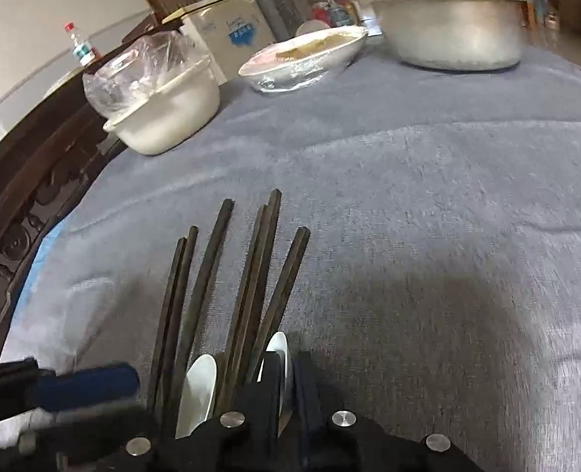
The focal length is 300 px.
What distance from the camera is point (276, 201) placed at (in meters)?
0.202

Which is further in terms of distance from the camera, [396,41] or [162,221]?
[396,41]

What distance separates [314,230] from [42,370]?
0.166m

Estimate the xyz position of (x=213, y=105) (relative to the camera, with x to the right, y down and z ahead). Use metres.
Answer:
(-0.103, -0.181, 0.381)

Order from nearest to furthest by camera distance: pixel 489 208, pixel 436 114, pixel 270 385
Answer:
pixel 270 385 → pixel 489 208 → pixel 436 114

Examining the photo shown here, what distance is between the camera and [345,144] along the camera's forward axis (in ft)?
0.720

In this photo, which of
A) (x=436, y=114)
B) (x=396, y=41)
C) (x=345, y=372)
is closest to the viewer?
(x=345, y=372)

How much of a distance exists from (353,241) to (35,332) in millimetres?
348

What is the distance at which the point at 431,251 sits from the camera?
0.441 feet

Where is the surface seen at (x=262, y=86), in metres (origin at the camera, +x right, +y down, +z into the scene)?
(-0.034, -0.192, 0.354)

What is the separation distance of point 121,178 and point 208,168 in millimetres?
204

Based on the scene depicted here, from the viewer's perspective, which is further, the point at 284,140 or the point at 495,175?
the point at 284,140

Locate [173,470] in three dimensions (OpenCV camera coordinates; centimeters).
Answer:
(-2.8, 5.4, 5.1)

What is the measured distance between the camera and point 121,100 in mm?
310

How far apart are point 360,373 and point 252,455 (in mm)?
62

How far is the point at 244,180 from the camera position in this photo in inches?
9.37

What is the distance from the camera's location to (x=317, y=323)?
0.132 metres

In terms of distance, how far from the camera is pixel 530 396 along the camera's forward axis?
2.93 inches

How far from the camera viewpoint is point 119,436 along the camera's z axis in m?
0.073

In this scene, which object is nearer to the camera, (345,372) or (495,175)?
(345,372)

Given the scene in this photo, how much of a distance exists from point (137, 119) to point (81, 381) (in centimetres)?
32.2

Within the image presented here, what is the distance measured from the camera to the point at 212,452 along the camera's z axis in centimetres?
5.8

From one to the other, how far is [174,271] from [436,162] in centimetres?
18.5
